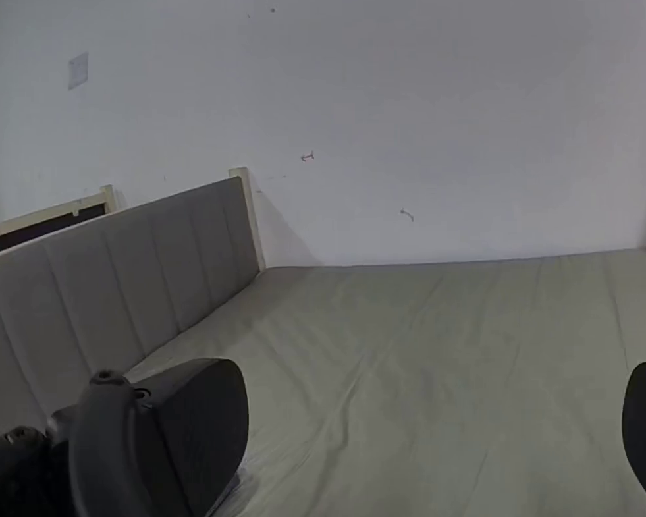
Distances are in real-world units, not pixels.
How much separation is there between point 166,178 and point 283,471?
137.4 centimetres

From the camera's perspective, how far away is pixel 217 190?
4.033 ft

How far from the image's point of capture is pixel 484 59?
944mm

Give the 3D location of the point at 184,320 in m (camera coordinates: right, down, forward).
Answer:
(-0.406, 0.185, 1.063)

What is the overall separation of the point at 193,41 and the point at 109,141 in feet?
2.32

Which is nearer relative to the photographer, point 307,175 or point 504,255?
point 504,255

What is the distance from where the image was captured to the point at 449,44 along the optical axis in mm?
969

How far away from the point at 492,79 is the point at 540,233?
1.735ft

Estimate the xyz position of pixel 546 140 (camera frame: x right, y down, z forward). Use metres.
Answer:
(0.675, -0.354, 0.958)

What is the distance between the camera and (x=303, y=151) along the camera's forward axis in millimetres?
1282

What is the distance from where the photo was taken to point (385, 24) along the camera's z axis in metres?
1.02

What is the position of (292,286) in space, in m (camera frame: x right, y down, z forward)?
(-0.101, 0.091, 1.239)

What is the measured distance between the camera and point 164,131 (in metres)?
1.50

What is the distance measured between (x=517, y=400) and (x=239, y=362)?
586 millimetres

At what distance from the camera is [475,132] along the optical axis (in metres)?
1.04

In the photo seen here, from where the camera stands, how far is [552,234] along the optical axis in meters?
1.05

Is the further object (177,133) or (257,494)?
(177,133)

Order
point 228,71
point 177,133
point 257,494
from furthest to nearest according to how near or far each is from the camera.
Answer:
point 177,133 → point 228,71 → point 257,494

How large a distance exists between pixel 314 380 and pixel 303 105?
900 mm

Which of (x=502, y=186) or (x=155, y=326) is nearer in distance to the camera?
(x=155, y=326)

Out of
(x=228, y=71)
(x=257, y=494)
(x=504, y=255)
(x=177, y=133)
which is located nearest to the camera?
(x=257, y=494)

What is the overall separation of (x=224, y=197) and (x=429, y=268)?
719mm

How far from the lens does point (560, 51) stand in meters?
0.84
